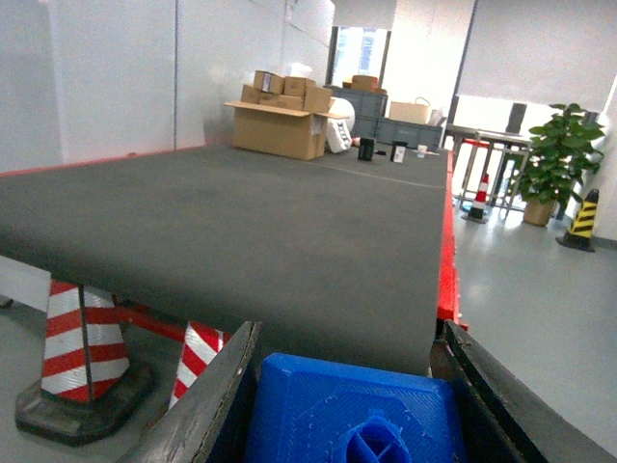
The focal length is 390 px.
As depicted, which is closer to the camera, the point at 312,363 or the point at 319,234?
the point at 312,363

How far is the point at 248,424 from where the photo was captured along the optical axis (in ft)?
0.256

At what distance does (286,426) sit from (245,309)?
0.635 m

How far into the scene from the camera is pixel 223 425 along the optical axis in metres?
0.065

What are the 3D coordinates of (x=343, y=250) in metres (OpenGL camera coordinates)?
(0.071, -0.026, -0.942)

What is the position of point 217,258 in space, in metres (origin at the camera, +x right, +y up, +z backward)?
(-0.205, -0.039, -0.818)

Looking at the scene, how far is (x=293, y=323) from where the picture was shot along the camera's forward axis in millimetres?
661

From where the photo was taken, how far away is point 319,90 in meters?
1.982

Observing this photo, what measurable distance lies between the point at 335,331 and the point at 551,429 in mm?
592

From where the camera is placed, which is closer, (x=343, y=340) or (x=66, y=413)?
(x=343, y=340)

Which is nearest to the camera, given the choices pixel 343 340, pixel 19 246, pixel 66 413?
pixel 343 340

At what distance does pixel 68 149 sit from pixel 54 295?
54.6cm

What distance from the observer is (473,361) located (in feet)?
0.265

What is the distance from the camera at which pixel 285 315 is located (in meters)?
0.669

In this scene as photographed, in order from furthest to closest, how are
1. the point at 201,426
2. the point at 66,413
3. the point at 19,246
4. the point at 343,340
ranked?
the point at 66,413 > the point at 19,246 > the point at 343,340 > the point at 201,426

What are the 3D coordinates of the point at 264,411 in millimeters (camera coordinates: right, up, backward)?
(-10, -34, -75)

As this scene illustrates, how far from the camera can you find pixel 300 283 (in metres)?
0.758

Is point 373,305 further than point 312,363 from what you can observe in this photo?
Yes

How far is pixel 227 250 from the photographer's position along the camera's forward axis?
861mm

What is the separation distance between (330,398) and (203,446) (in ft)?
0.080

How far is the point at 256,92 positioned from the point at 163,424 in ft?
7.257

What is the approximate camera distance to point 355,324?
648 mm
